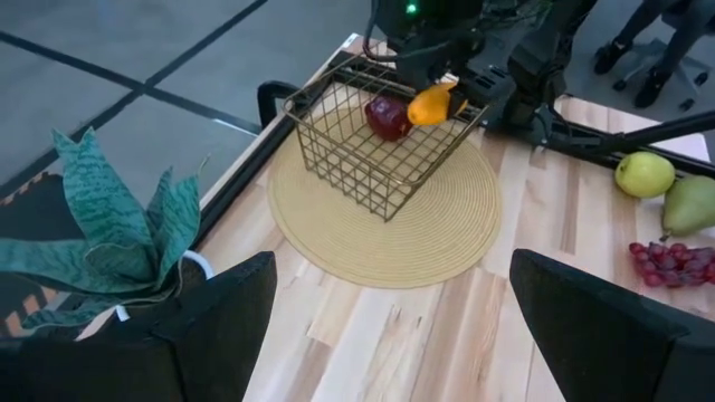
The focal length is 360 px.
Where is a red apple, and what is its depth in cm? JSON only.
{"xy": [389, 117], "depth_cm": 60.1}
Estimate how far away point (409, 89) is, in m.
0.724
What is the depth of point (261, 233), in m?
0.511
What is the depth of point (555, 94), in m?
0.593
